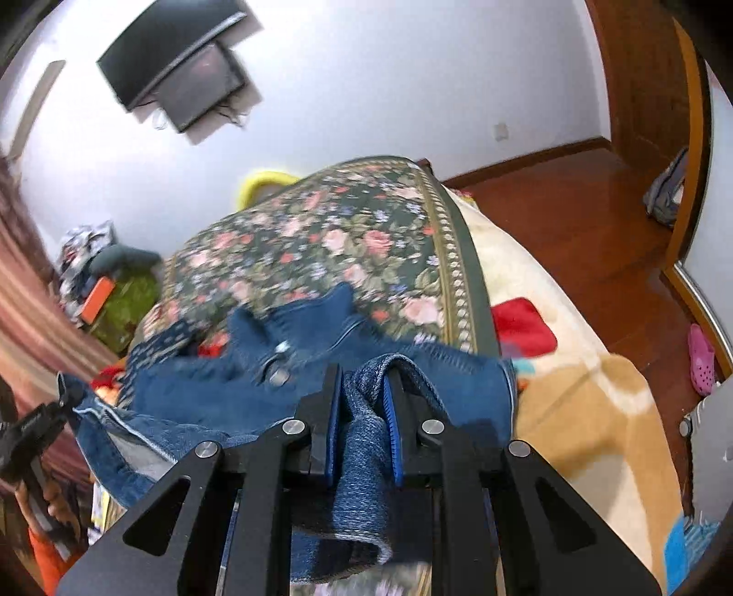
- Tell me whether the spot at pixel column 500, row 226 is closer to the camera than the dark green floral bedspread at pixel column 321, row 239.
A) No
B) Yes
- A
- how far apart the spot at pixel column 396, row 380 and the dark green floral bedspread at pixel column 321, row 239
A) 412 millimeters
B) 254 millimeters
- A
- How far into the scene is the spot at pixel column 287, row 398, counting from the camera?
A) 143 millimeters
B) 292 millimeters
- B
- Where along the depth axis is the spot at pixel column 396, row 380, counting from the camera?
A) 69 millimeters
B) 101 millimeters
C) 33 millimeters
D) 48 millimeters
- B
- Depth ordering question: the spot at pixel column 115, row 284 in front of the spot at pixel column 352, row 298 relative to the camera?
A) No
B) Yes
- A
